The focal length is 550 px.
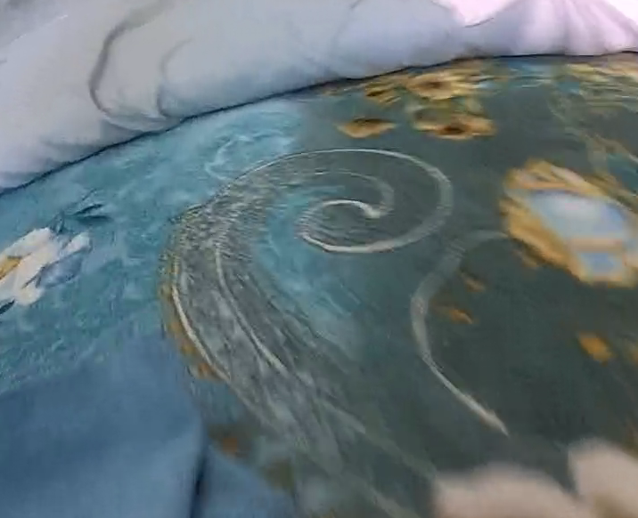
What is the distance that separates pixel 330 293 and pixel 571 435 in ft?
0.38

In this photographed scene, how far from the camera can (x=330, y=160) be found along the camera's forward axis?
12.24 inches

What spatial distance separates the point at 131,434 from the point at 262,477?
5.6cm

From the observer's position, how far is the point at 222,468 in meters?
0.18

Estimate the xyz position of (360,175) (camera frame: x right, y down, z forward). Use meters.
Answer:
(0.023, -0.045, 0.293)

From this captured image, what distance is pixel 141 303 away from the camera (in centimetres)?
25.7

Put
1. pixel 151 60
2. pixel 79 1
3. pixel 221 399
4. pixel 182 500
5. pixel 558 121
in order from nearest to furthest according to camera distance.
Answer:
pixel 182 500 → pixel 221 399 → pixel 558 121 → pixel 151 60 → pixel 79 1

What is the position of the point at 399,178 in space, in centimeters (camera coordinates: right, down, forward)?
(4.3, -4.3, 28.5)

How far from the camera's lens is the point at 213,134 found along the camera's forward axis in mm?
369

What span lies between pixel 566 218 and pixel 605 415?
0.10 m

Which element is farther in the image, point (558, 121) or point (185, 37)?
point (185, 37)

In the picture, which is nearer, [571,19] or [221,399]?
[221,399]

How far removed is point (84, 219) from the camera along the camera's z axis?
0.34 m

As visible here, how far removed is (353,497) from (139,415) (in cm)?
9.0

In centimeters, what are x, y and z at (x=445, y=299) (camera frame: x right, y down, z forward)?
(5.1, 1.4, 21.8)

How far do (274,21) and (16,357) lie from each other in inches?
11.51

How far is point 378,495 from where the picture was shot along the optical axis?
0.527ft

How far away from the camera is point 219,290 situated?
25.0 cm

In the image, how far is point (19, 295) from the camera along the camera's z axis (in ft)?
0.97

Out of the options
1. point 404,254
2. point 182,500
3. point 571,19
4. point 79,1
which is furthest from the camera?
point 79,1

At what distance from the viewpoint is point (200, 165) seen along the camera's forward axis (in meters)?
0.34

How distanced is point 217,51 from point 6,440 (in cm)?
30.3
